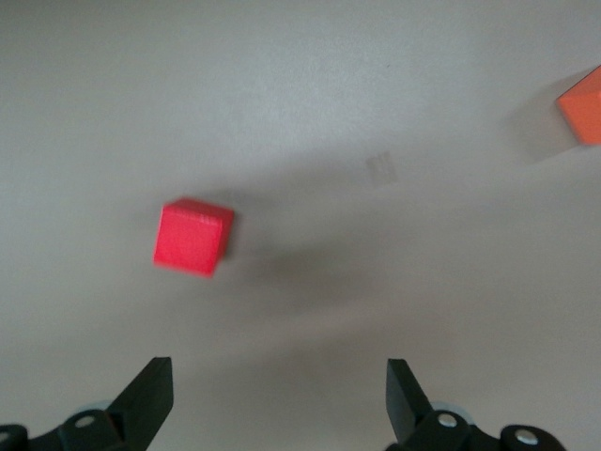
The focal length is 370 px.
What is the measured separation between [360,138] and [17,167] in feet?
0.999

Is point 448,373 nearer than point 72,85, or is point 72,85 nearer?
point 72,85

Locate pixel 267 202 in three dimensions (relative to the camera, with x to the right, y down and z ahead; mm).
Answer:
(-33, -25, 333)

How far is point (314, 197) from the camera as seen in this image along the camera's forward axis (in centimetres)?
33.2

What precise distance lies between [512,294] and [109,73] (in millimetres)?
423

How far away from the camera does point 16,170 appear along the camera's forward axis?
1.051 ft

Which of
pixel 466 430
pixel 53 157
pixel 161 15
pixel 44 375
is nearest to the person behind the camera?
pixel 466 430

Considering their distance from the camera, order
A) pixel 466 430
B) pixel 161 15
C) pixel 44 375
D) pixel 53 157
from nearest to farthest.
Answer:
pixel 466 430, pixel 161 15, pixel 53 157, pixel 44 375

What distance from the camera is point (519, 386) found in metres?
0.387

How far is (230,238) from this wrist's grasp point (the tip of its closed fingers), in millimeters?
193

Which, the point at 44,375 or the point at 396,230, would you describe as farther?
the point at 44,375

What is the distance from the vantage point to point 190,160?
0.322 m

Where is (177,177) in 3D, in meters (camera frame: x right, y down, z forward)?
(-0.113, -0.047, 0.325)

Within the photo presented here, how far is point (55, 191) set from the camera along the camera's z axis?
0.325 metres

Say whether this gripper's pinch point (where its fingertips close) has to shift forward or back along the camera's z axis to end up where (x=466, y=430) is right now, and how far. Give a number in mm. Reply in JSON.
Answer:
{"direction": "back", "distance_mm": 65}

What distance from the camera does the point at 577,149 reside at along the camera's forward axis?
32.7cm

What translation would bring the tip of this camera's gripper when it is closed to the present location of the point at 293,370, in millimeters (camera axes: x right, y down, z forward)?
(0, 84, 212)

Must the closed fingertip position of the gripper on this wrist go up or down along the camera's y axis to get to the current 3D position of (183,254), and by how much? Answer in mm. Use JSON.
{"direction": "up", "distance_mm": 42}

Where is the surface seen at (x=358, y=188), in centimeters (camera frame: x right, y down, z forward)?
(5.0, -3.7, 33.1)

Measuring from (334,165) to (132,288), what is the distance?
226 mm

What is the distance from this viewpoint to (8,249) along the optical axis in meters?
0.338

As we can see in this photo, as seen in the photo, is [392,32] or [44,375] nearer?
[392,32]

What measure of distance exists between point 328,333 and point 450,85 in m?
0.256

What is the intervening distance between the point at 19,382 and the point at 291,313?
0.293m

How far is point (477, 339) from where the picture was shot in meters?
0.372

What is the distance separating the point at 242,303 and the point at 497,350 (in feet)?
0.877

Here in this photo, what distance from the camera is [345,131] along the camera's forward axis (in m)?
0.318
